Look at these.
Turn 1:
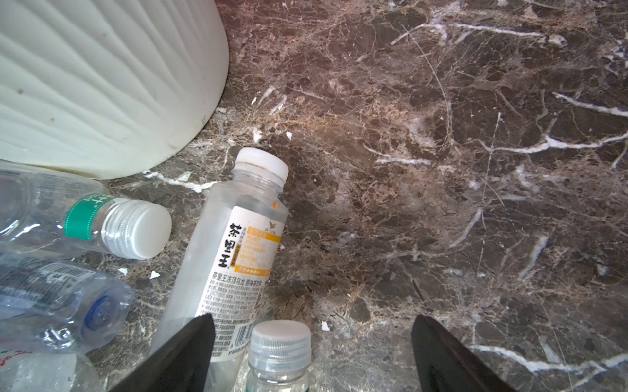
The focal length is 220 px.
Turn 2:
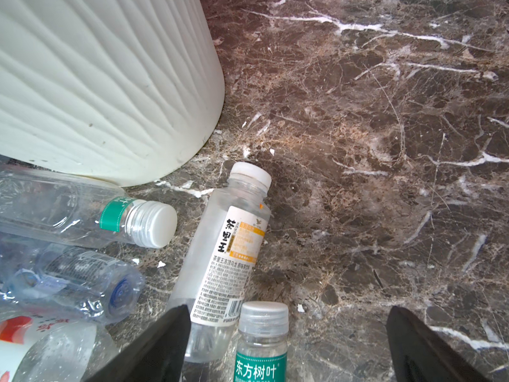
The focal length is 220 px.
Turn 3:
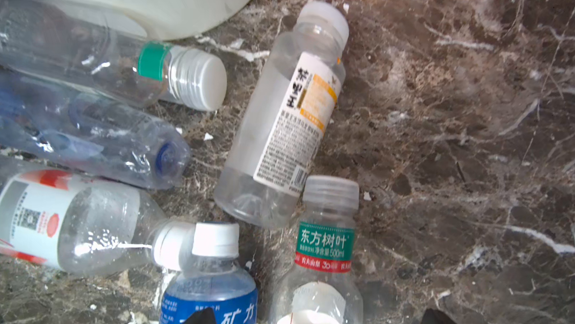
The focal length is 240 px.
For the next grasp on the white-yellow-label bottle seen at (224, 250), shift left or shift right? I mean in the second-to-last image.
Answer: left
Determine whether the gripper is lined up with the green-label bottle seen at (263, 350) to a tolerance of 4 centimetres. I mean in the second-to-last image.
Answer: nope
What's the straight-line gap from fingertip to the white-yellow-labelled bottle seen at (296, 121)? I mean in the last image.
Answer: 10.9 centimetres
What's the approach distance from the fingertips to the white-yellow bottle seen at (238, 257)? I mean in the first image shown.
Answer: 4.4 centimetres
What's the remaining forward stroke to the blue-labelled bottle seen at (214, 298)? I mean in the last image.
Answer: 4.5 centimetres
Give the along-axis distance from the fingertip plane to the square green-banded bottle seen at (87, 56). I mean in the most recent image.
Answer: 12.6 centimetres
